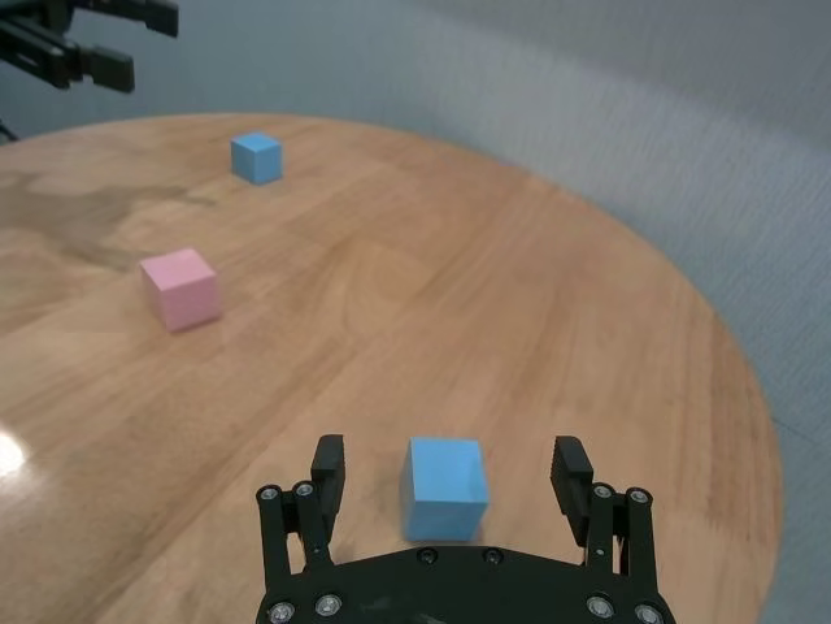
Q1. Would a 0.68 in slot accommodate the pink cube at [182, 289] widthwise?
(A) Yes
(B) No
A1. (B) No

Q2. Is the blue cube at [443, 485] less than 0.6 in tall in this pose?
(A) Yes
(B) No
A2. (B) No

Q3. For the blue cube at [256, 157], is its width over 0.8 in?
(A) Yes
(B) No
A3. (A) Yes

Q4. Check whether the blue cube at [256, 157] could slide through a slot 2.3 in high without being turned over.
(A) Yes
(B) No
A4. (A) Yes

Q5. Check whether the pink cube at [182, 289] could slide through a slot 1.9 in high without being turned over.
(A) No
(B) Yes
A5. (B) Yes

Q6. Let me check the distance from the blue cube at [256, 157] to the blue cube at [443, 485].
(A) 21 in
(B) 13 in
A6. (B) 13 in

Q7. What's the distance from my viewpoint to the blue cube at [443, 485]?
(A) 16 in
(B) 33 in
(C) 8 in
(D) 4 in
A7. (C) 8 in

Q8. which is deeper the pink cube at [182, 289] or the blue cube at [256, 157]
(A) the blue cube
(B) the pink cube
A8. (A) the blue cube

